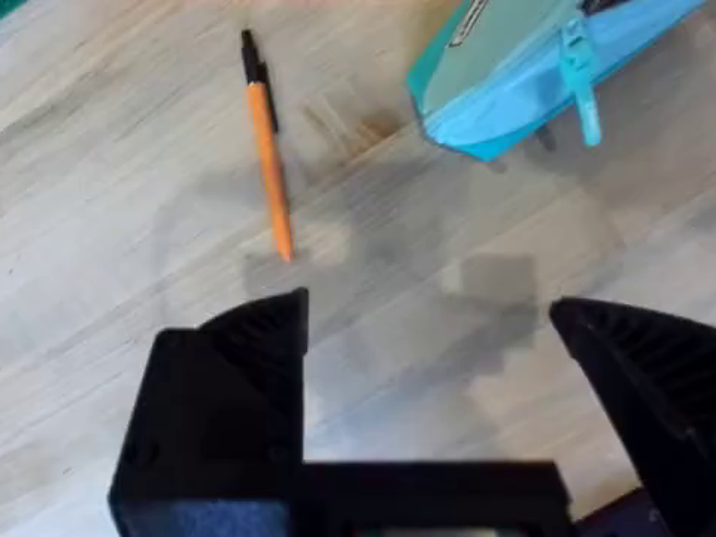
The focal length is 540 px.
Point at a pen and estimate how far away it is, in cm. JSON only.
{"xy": [269, 164], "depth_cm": 34.8}
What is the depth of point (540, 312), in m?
0.356
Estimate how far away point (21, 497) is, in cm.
37.4
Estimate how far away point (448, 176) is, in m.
0.351
